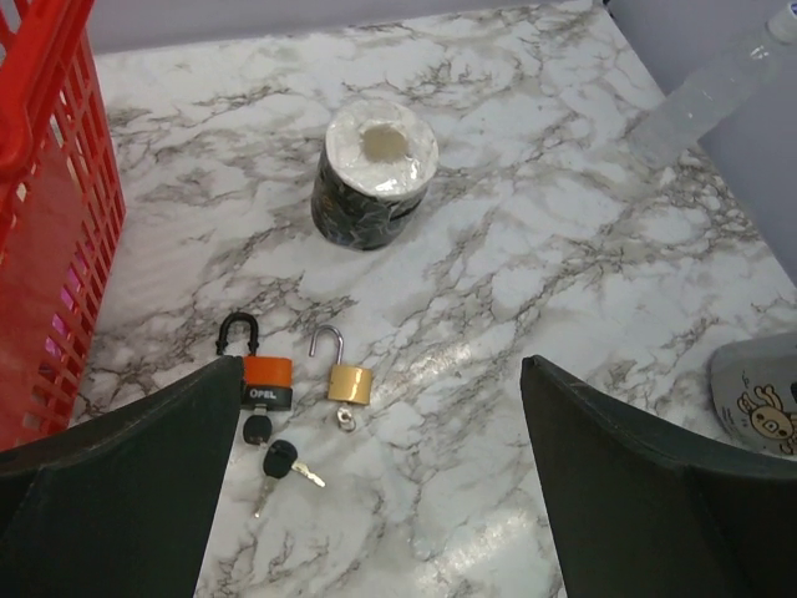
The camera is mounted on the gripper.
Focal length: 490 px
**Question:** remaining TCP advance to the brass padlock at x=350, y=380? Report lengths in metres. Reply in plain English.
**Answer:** To be level with the brass padlock at x=350, y=380, the gripper must still advance 0.139 m.

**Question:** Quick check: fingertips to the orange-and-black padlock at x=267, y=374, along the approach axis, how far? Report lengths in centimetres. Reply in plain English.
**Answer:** The forward offset of the orange-and-black padlock at x=267, y=374 from the gripper's fingertips along the gripper's axis is 13.1 cm.

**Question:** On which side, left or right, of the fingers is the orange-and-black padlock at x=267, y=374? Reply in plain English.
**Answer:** To reach the orange-and-black padlock at x=267, y=374, the hand has to go left.

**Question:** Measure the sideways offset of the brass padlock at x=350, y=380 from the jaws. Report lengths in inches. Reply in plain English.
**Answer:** The side-to-side move that centers the gripper on the brass padlock at x=350, y=380 is 1.5 in left.

